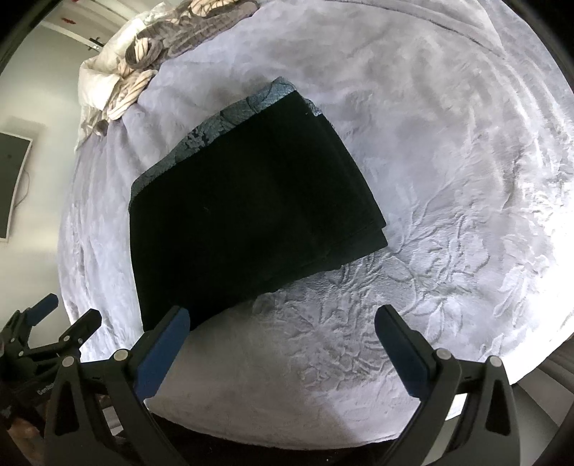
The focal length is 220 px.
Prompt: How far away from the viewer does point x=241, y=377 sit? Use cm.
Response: 22.2 centimetres

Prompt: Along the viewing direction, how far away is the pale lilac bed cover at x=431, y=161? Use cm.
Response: 18.7 centimetres

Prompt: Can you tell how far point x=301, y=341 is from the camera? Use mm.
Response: 209 millimetres

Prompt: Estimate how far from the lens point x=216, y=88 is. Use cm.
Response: 28.6 centimetres

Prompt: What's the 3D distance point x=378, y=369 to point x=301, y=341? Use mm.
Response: 89 millimetres

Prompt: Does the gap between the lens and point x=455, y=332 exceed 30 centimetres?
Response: no

